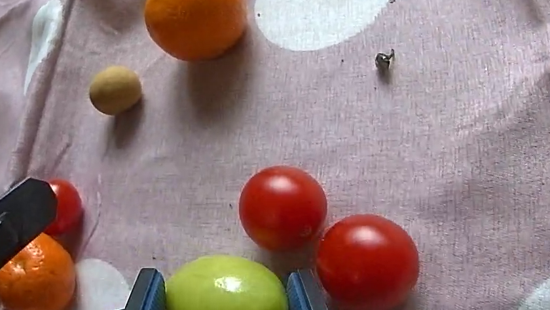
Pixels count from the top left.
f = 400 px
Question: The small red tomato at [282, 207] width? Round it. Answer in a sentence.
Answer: A gripper closing on the small red tomato at [282, 207] needs an opening of about 1 in.

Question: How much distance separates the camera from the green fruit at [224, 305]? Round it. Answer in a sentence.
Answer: The camera sees the green fruit at [224, 305] at a depth of 4 in.

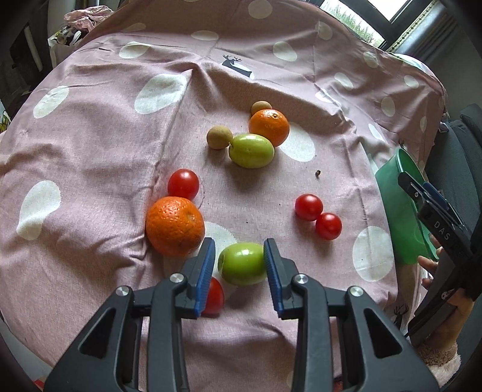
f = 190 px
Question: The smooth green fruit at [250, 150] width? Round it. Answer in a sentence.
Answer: A gripper closing on the smooth green fruit at [250, 150] needs an opening of about 2 in.

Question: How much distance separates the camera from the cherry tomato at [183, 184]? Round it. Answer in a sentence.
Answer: The camera sees the cherry tomato at [183, 184] at a depth of 5 in.

